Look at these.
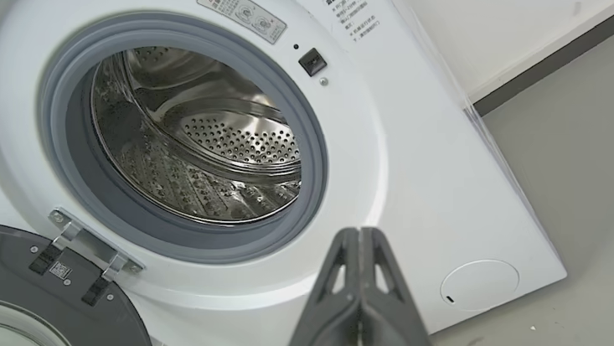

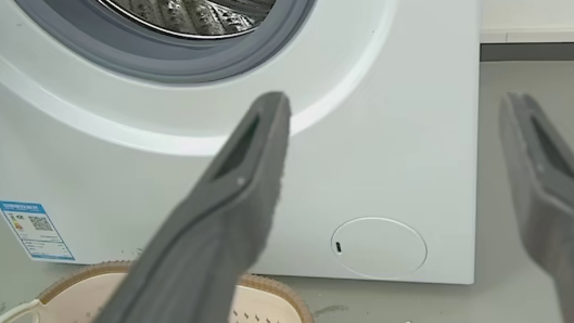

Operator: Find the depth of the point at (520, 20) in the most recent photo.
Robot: ~1010 mm
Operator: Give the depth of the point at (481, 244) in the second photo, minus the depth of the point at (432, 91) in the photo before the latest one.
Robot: 312 mm
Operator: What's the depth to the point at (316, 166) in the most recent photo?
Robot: ~585 mm
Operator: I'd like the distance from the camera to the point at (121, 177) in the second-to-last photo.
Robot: ~645 mm
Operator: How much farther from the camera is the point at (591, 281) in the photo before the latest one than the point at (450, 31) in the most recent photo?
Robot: 110 mm
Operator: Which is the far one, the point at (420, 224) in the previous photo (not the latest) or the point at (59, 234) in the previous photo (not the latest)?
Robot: the point at (59, 234) in the previous photo (not the latest)
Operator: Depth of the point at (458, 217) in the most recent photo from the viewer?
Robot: ~588 mm
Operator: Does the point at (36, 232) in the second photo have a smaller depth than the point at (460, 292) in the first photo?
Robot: no
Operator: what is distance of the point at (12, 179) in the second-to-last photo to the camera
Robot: ~570 mm
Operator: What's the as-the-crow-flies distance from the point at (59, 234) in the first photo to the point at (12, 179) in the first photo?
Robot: ~90 mm
